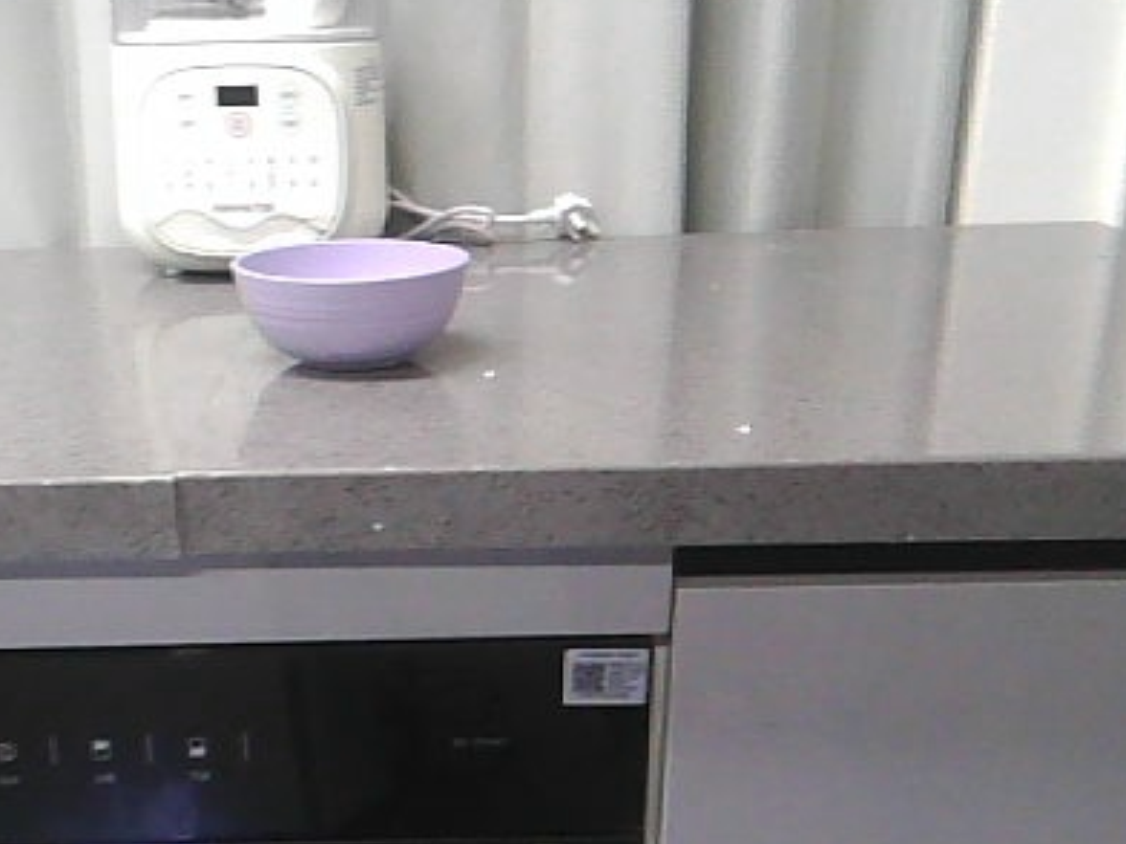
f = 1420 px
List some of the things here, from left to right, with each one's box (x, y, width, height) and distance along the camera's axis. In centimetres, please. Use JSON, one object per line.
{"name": "purple bowl", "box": [233, 238, 235, 132], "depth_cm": 75.2}
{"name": "white power cord", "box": [391, 189, 209, 58], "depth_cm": 119.3}

